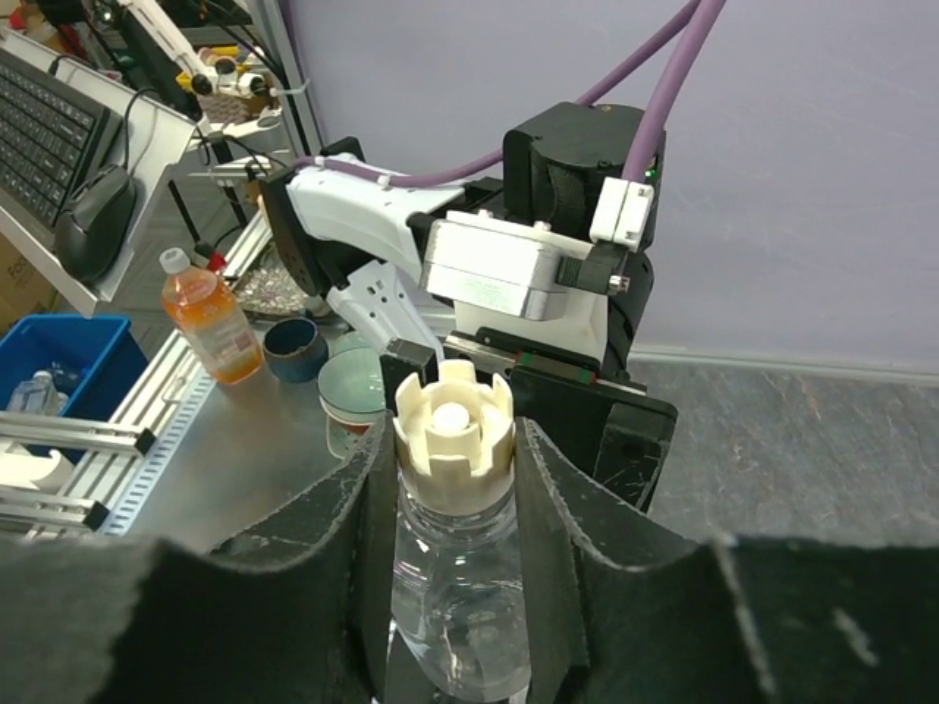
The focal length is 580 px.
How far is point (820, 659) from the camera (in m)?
0.030
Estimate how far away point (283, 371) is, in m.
0.786
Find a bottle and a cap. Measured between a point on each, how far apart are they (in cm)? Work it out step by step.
Bottle: at (200, 304), depth ≈ 71.8 cm
Cap: at (455, 424), depth ≈ 13.8 cm
Difference in the image plane ≈ 34.2 cm
Depth difference = 71.8 − 13.8 = 58.0 cm
Straight-line distance = √(difference in the image plane² + depth difference²) = √(34.2² + 58.0²) = 67.3 cm
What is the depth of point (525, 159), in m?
0.246
